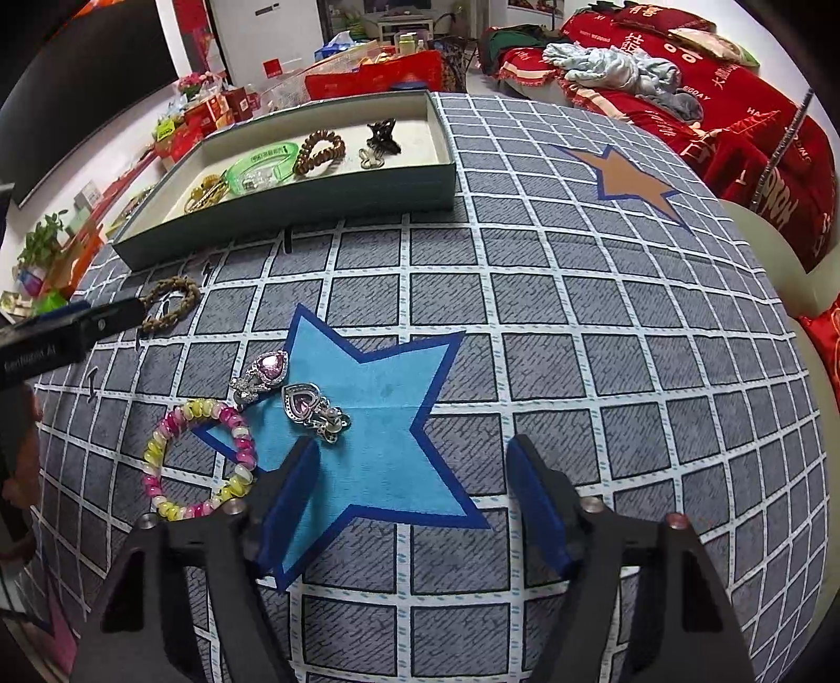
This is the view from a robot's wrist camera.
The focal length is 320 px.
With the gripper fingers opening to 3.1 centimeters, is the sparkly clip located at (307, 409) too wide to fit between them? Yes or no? No
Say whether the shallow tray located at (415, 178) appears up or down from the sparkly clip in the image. up
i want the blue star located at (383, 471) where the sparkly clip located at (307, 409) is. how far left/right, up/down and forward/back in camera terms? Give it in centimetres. 3.3 to the left, then 2.3 up, then 0.9 forward
